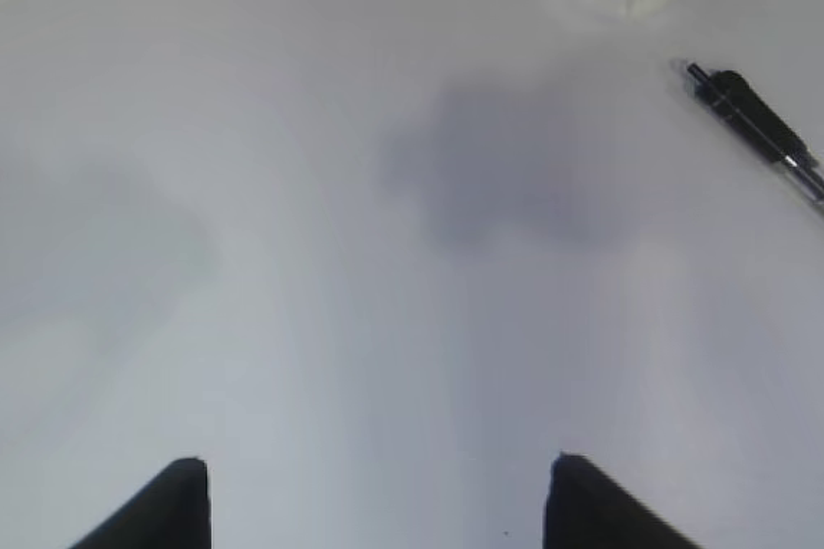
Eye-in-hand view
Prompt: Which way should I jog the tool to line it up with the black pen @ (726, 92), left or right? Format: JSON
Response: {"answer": "right"}

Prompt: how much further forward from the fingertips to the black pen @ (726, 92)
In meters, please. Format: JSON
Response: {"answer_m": 0.192}

